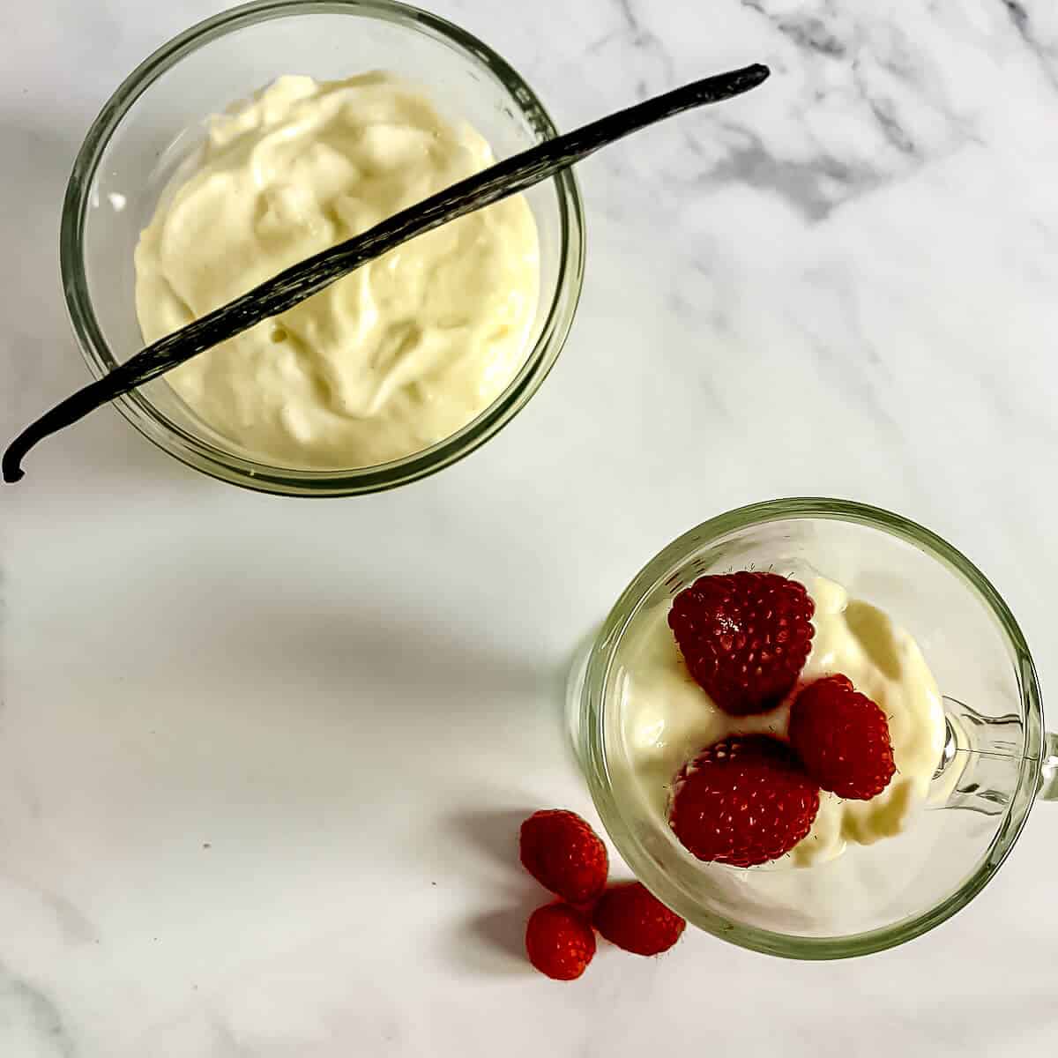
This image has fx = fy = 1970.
The width across the red raspberry located at 744,637 works out to 2.5 cm.
The true width of the creamy pudding swirl located at 367,317 is 7.2 cm.
To fit around the clear glass rim located at 599,726, the fingers should spread 8.4 cm.
